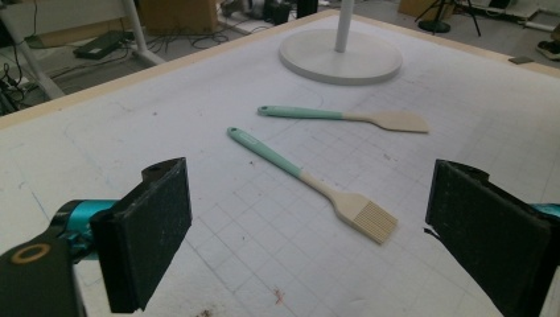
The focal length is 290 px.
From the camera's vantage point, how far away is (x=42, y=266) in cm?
5.5

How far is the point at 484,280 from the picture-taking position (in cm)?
7.2

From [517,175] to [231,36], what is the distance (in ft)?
6.940

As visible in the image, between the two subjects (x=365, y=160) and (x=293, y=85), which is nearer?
(x=365, y=160)

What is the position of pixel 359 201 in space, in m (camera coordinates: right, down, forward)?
(0.071, 0.039, 0.254)

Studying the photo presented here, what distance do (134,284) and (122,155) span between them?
0.276m

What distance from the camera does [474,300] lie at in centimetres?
20.1

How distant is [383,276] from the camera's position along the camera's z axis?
213mm

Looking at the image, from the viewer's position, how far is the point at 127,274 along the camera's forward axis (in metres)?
0.061

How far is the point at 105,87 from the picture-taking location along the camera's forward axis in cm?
42.2

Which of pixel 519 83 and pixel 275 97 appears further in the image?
pixel 519 83

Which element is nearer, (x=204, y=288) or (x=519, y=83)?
(x=204, y=288)

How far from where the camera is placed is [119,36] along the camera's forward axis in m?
1.964

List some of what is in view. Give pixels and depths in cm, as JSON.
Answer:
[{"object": "brush", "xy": [311, 181], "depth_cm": 27.4}]

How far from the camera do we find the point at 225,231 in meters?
0.237

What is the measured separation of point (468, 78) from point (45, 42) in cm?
241.4

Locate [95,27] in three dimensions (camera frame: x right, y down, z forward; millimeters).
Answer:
(-1262, -897, 1946)

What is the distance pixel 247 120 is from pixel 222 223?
150mm
